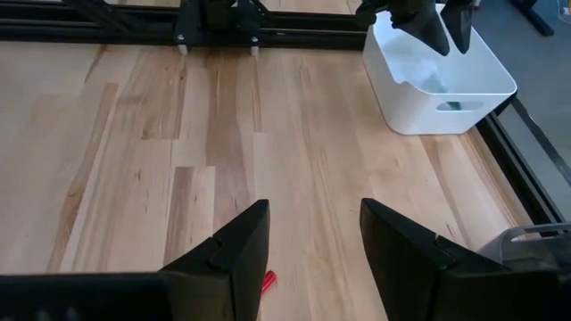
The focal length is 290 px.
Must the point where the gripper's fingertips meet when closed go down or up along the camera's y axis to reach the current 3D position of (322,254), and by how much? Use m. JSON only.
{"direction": "down", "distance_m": 0.075}

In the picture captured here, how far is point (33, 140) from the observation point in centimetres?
32.4

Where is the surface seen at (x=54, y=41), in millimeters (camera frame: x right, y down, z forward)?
(-341, -173, 415)

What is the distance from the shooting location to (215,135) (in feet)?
1.166

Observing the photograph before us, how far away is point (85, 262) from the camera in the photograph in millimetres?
260

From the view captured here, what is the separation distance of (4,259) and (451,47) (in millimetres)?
594

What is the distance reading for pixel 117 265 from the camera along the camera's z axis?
0.262 meters

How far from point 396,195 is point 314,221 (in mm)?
104

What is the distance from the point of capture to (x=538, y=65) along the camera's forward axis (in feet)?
6.752

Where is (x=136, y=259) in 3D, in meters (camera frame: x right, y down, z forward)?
(-0.143, 0.091, 0.266)

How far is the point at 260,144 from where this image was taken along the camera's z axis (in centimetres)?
35.6

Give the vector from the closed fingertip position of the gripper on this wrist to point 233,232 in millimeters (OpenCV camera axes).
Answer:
(-26, 1, -32)

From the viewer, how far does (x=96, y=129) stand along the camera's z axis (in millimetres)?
341

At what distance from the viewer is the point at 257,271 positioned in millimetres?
84

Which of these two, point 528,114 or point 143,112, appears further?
point 528,114

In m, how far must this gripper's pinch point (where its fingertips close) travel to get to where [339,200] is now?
0.221

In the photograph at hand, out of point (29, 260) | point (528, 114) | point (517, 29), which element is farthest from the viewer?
point (517, 29)

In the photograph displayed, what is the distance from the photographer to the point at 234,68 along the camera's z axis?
1.404 feet

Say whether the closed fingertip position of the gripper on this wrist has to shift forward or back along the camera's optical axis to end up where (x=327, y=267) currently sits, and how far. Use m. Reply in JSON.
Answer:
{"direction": "forward", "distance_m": 0.173}

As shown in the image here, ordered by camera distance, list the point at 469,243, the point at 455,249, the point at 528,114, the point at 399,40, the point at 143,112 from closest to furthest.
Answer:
the point at 455,249 → the point at 469,243 → the point at 143,112 → the point at 399,40 → the point at 528,114

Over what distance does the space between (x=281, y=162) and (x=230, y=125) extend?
84mm

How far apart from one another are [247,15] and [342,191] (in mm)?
307

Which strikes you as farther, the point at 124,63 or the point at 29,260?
the point at 124,63

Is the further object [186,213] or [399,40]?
[399,40]

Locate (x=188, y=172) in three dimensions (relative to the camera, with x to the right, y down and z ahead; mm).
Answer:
(-114, 13, 323)

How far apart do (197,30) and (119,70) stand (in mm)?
123

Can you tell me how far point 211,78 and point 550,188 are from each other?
179.2cm
